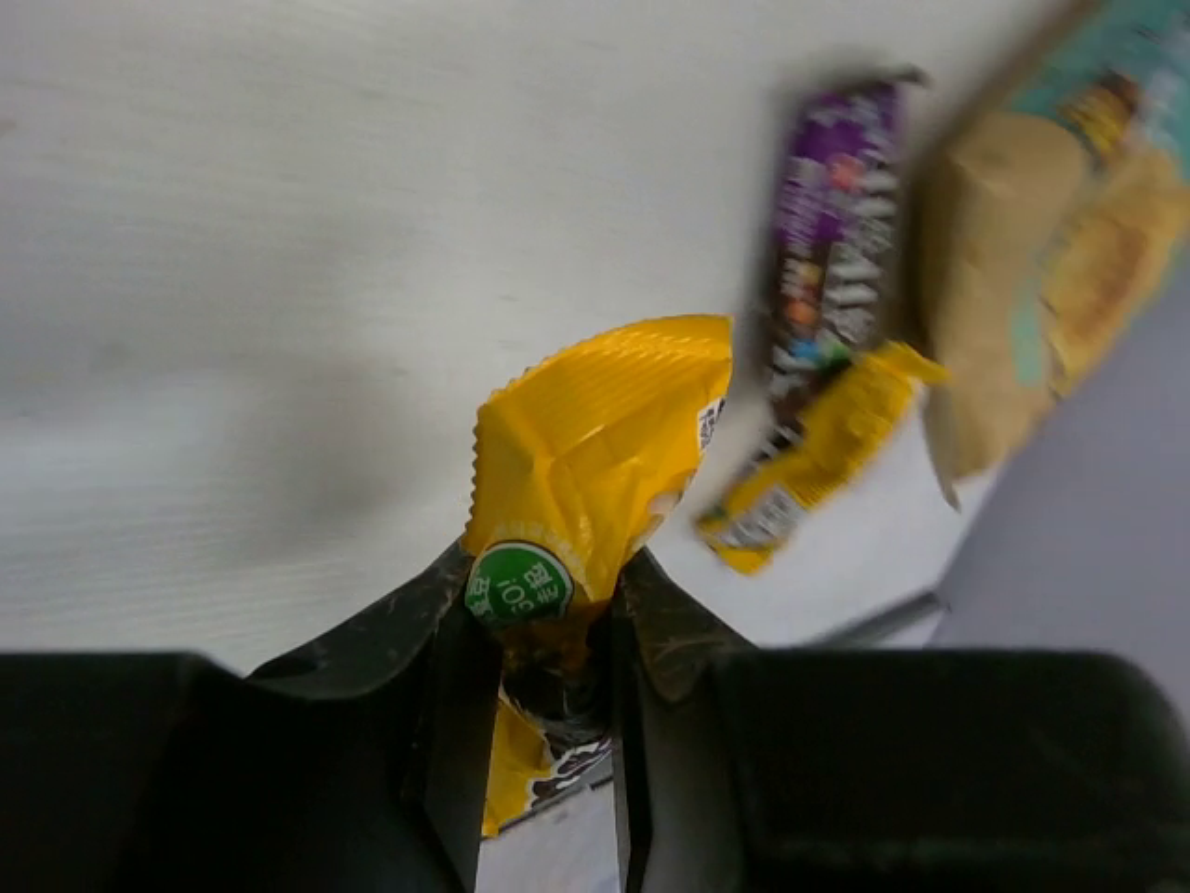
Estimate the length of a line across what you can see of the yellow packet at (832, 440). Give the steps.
Real size ≈ 12.6 cm
Edge pixels: (720, 557), (916, 353)
Size in the image = √((916 - 720)² + (557 - 353)²) = 283 px
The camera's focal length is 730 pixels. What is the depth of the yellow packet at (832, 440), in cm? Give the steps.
Distance from the camera = focal length × real size / size in the image = 730 × 12.6 / 283 = 32.5 cm
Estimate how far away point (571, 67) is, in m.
0.181
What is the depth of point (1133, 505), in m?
0.591
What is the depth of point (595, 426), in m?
0.093
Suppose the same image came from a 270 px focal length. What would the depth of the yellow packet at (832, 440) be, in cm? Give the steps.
Distance from the camera = focal length × real size / size in the image = 270 × 12.6 / 283 = 12.0 cm
